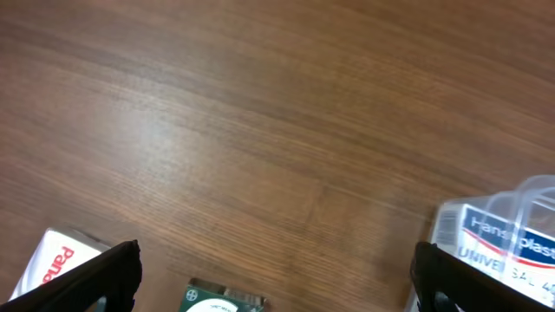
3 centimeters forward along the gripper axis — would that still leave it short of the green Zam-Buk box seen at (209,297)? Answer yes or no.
yes

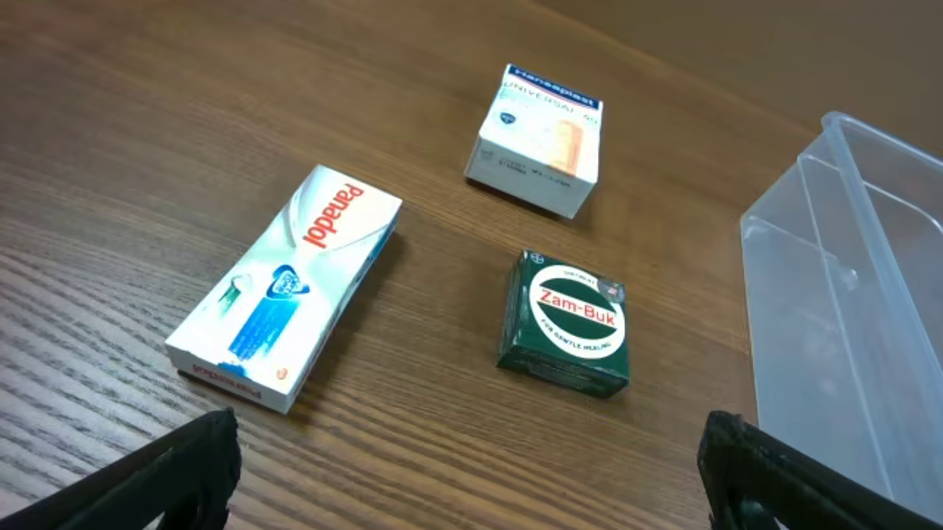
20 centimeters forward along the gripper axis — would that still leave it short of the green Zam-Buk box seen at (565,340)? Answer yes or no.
no

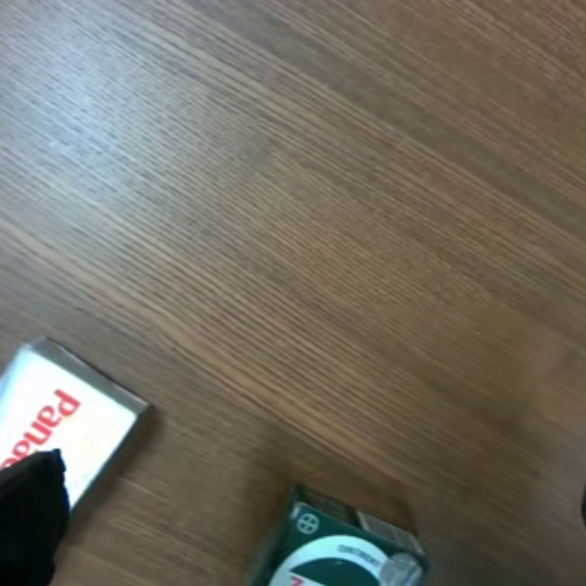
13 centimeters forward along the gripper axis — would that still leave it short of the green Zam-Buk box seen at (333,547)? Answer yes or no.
no

